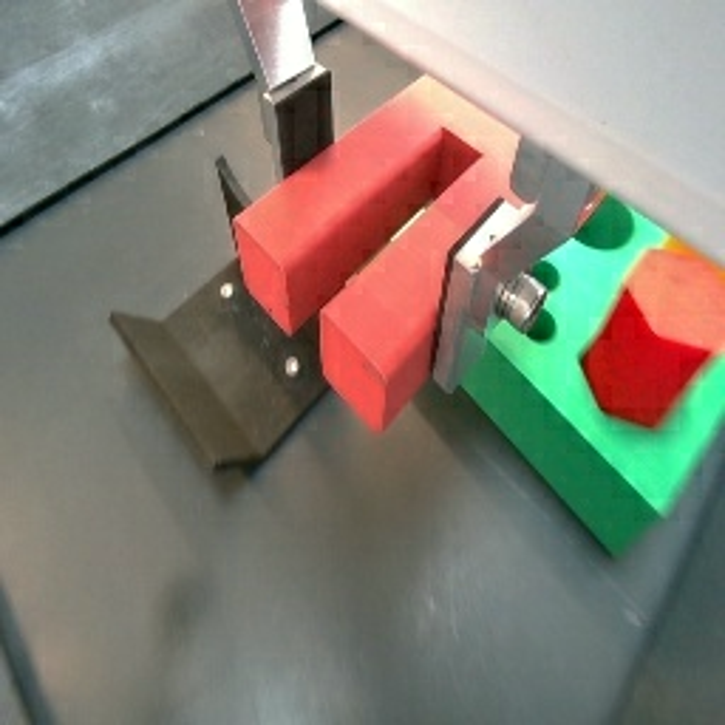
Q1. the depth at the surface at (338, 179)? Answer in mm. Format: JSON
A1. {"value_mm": 151}

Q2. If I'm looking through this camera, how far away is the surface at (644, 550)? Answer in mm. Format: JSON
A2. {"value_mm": 252}

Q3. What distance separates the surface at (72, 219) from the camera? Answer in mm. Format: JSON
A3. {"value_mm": 390}

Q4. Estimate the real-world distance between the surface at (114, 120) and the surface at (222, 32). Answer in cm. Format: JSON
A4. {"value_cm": 14}

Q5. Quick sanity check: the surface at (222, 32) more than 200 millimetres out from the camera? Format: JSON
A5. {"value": true}

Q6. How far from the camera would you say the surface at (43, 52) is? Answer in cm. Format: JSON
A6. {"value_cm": 39}

